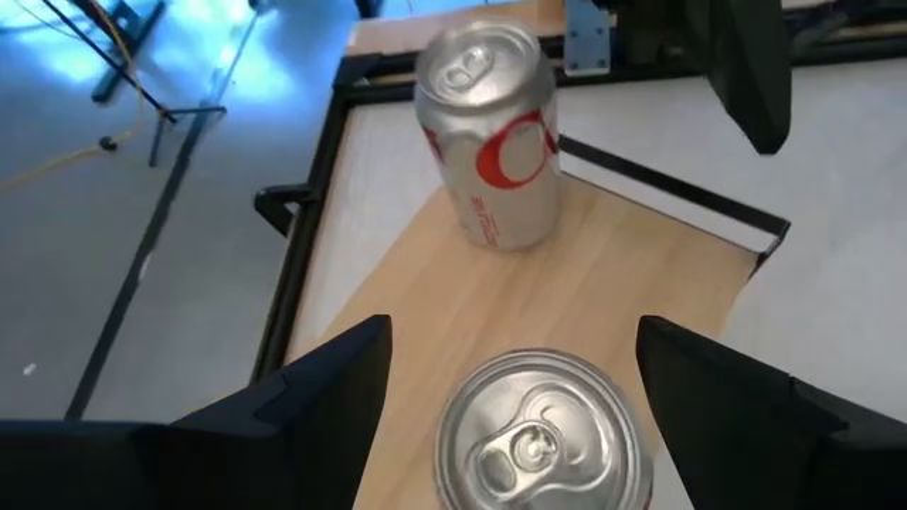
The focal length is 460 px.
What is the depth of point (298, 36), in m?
2.155
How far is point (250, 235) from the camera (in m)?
1.647
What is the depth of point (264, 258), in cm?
158.7
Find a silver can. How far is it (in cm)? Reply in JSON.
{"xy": [486, 111], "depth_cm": 18.8}
